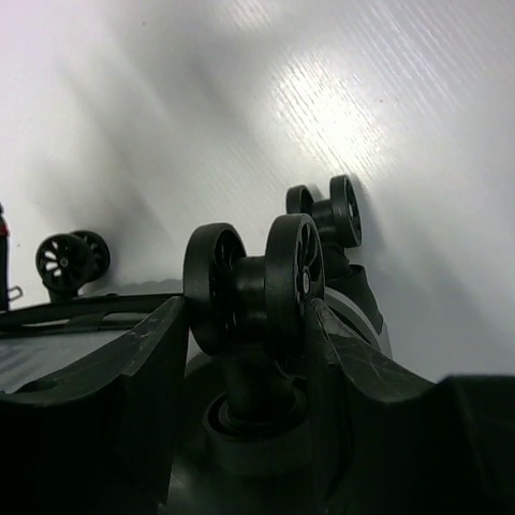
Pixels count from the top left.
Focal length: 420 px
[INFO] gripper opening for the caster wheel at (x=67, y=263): 5.2 cm
